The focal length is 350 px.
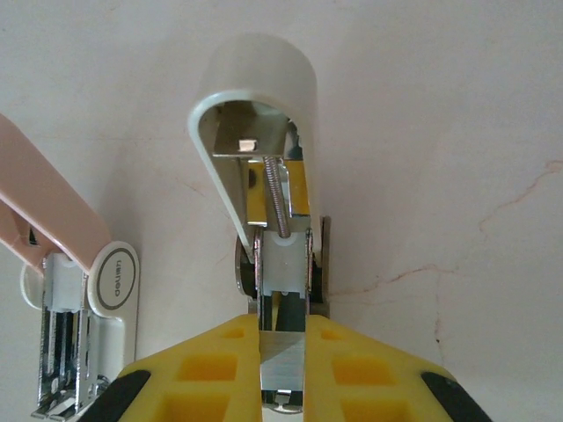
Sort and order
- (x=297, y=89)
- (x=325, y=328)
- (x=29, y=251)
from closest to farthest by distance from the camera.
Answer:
(x=297, y=89)
(x=325, y=328)
(x=29, y=251)

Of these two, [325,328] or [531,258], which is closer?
[325,328]

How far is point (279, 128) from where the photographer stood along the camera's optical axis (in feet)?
0.206

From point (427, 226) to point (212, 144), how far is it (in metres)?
0.081

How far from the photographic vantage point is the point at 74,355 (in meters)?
0.115

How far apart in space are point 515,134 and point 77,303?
0.503ft

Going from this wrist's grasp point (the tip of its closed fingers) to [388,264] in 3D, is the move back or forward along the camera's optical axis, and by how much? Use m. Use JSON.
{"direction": "forward", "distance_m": 0.023}

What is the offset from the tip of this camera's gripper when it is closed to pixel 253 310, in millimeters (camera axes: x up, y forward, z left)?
(3, 12, 9)

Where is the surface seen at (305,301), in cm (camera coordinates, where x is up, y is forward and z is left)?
(-2.6, 10.0, -0.7)

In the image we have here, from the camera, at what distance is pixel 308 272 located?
9.9 centimetres

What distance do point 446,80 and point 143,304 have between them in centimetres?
13.5

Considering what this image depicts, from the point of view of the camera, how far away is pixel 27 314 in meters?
0.140

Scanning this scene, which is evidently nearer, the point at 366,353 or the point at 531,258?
the point at 366,353

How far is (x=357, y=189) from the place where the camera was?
0.119 metres

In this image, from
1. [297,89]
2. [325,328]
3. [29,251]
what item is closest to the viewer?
[297,89]

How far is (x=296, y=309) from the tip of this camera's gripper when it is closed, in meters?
0.009

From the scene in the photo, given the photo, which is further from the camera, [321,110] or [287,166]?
[321,110]

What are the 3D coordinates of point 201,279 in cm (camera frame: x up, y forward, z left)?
(-2.5, 12.8, 2.9)

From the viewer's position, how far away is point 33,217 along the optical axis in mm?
86

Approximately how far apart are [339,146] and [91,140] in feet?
0.319

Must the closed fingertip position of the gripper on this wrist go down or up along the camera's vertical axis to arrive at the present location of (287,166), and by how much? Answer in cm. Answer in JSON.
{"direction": "up", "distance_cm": 4.3}

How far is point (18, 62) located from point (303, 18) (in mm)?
119

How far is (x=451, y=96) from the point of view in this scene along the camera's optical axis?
11.4 centimetres

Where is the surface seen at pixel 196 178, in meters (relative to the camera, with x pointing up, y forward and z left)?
(0.012, 0.129, 0.031)

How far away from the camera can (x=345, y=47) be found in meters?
0.120

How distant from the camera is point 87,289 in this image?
0.349ft

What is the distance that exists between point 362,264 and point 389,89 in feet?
0.198
